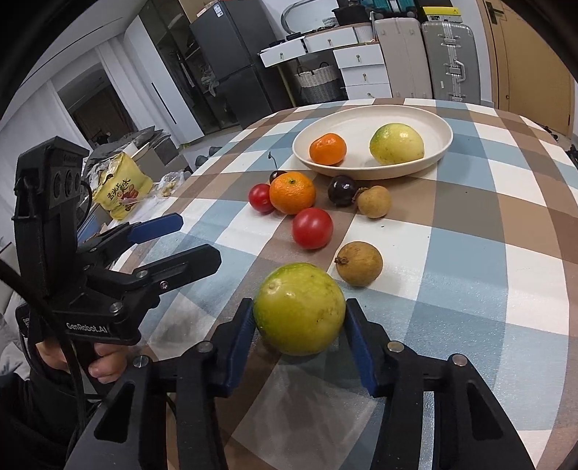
Q1. how far is the bowl at (431,119) from the spot at (198,288) in real life
1) 189.1 cm
2) 90.3 cm
3) 43.1 cm
A1. 3

Q2. Of the green fruit at (299,308) and the tomato at (312,228), which has the smaller depth?
1) the green fruit
2) the tomato
A2. 1

Q3. I want to know how far the spot at (286,349) is from the camera.
1) 10.2 cm
2) 7.2 cm
3) 5.1 cm
A3. 1

Q4. How far is the green fruit at (299,308) away from the spot at (326,66)?
1) 145.4 cm
2) 78.6 cm
3) 269.0 cm
4) 42.5 cm
A4. 3

Q5. Compare the bowl at (431,119) with the spot at (151,239): which one is closer to the camera?
1) the bowl at (431,119)
2) the spot at (151,239)
A5. 2

Q6. am i right that the spot at (200,149) is further from camera than the spot at (198,288)
1) Yes
2) No
A6. 1

Q7. Depth estimate for the spot at (285,314), please.
1) 17.2 cm
2) 10.0 cm
A7. 2

Q8. In the actual world, the tomato at (312,228) is how far from the spot at (151,239)?
1) 24.6 cm
2) 14.1 cm
A8. 2

